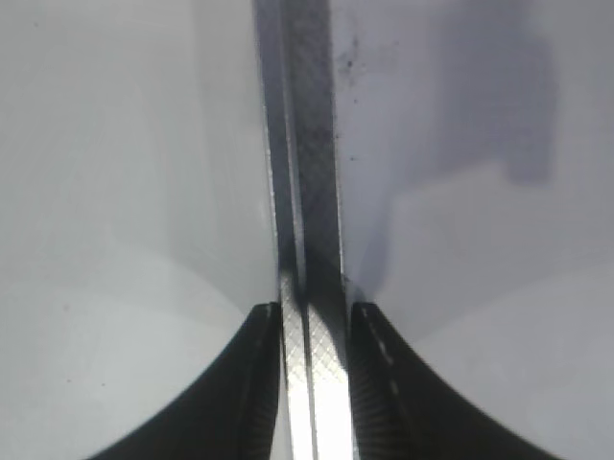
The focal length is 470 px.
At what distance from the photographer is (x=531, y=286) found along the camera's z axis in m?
0.114

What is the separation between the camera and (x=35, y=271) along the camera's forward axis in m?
0.110

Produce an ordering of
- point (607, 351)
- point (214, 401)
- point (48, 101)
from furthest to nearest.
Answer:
point (607, 351) → point (48, 101) → point (214, 401)

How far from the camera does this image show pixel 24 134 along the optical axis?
103 mm

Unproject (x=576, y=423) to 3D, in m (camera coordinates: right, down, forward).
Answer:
(0.071, 0.055, 0.126)

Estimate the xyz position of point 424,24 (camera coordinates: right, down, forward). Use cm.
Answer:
(2.5, -4.1, 10.2)

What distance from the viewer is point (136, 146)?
0.341ft

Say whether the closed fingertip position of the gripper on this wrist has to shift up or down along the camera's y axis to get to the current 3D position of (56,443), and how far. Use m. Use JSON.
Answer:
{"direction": "down", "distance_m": 0.027}

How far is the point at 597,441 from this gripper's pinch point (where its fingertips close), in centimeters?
8.2

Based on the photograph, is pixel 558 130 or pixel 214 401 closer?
pixel 214 401

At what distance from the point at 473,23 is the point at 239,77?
0.052 m

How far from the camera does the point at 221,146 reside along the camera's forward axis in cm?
10.7

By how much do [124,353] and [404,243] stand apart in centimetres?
7.3

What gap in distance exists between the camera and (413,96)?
0.106 meters

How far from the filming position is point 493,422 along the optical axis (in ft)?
0.230

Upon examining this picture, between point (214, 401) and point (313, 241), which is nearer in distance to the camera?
point (214, 401)

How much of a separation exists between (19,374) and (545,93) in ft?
0.463

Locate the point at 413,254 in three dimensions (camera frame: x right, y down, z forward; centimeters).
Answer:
(2.6, 1.0, 11.5)

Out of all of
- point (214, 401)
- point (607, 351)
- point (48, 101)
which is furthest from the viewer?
point (607, 351)

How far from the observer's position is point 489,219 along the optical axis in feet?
0.373

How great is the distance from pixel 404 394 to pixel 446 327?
0.147 feet

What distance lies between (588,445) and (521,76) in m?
0.101

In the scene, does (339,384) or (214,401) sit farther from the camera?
(339,384)

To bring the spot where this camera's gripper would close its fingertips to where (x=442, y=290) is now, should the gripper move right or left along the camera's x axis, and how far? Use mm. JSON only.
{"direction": "right", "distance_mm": 31}

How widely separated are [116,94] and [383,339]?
0.076 meters

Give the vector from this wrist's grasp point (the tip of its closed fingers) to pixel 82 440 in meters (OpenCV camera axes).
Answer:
(-0.060, 0.026, 0.002)

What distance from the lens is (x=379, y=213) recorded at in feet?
0.367
